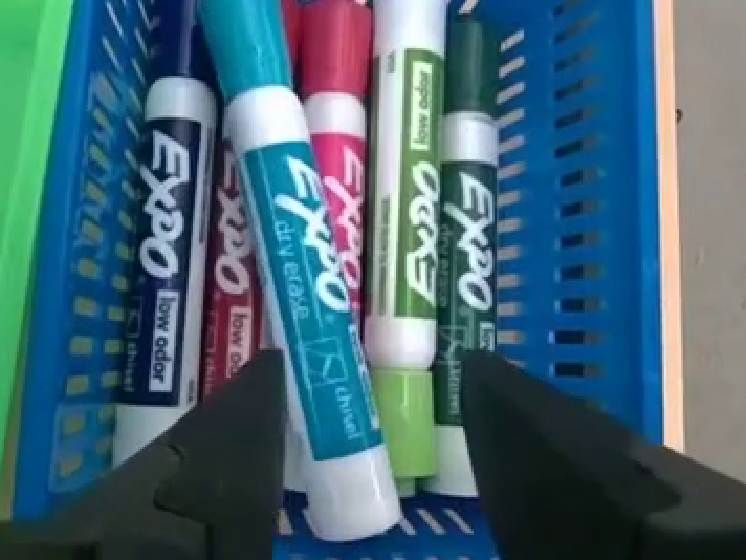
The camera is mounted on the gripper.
What's the offset between my fingertips and the blue tray at pixel 604,168, per axis of my own frame?
It needs 2.0 inches right, 0.9 inches up and 1.7 inches forward.
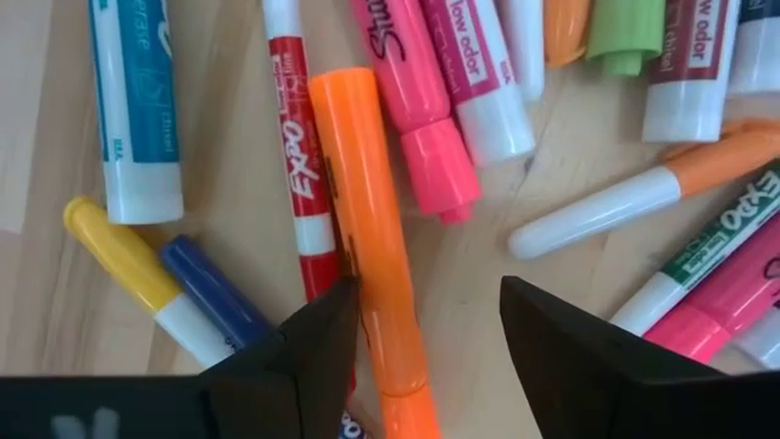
What's the offset between my fingertips and the orange highlighter at pixel 367,232, per axis of my own frame?
It needs 0.6 inches left, 0.6 inches up and 0.1 inches forward.
